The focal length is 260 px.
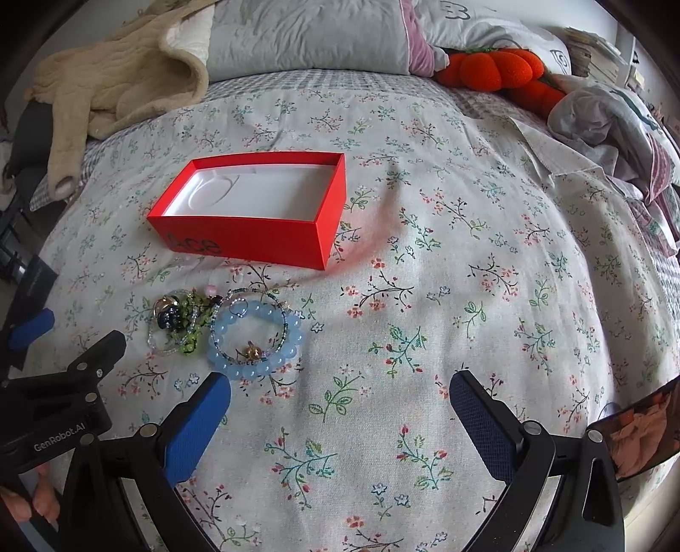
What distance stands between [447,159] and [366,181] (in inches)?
6.36

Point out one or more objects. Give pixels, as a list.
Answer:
- light blue bead bracelet [254,369]

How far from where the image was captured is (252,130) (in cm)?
35.9

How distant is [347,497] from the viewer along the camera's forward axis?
13.4 cm

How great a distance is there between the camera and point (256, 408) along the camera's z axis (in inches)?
6.45

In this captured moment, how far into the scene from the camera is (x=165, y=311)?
0.191m

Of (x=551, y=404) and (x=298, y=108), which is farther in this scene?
(x=298, y=108)

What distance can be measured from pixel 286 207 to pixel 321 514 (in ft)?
0.766

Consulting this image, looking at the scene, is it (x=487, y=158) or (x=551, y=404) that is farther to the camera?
(x=487, y=158)

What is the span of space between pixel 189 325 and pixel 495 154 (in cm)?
48.7

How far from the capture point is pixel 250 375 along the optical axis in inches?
6.83

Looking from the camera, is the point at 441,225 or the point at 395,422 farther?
the point at 441,225

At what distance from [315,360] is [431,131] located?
394mm

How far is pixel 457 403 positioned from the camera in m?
0.096

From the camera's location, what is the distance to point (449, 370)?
0.184 meters

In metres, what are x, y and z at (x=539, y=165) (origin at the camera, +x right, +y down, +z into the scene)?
(0.342, -0.230, 0.312)

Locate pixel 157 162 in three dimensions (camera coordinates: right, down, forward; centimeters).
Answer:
(-34.9, -25.9, 35.7)

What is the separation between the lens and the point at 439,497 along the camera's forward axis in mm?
129
